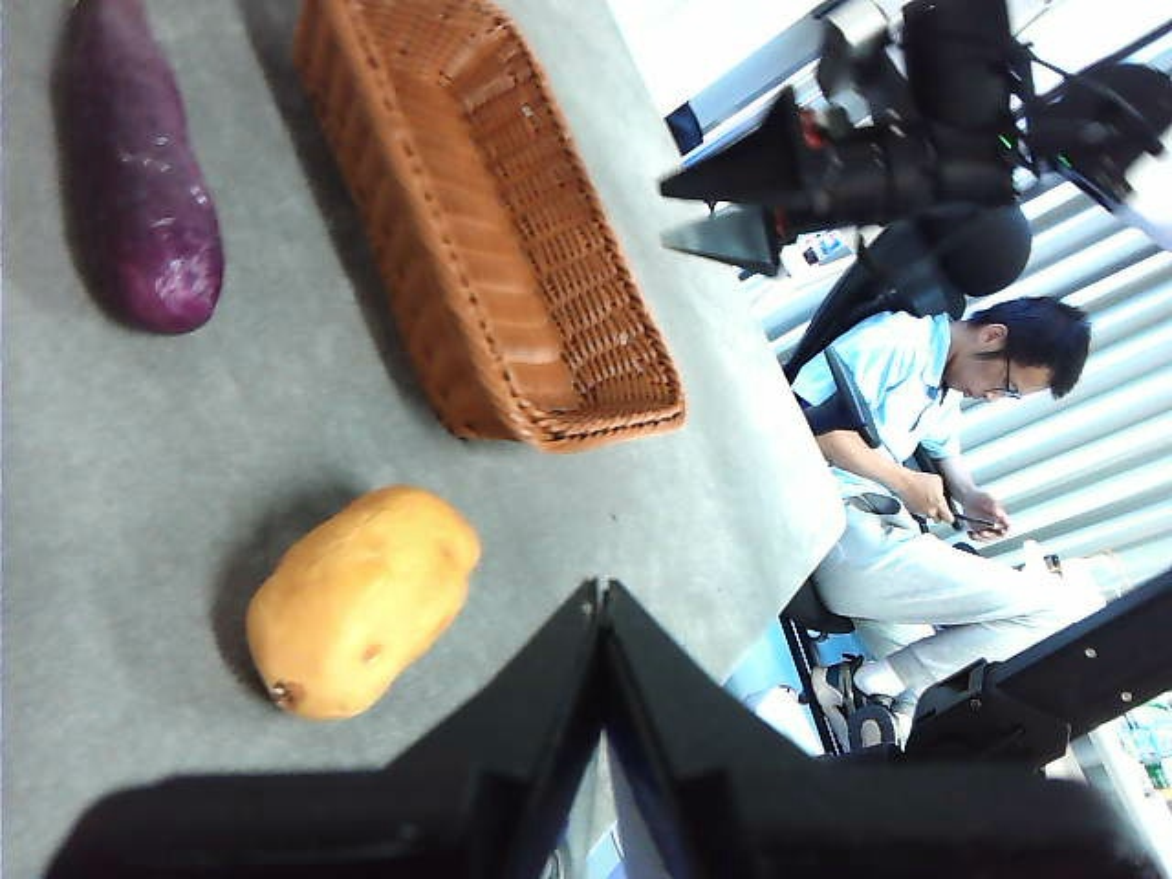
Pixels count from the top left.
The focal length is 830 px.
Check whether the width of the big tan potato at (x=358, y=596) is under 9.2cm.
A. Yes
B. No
A

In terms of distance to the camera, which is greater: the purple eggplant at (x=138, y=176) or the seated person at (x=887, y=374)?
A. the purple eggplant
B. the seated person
B

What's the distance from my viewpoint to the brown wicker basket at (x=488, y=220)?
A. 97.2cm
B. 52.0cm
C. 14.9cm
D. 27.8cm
B

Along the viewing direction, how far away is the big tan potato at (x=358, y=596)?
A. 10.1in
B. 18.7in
A

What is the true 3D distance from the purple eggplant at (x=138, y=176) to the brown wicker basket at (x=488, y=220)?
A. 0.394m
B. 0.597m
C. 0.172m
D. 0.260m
D

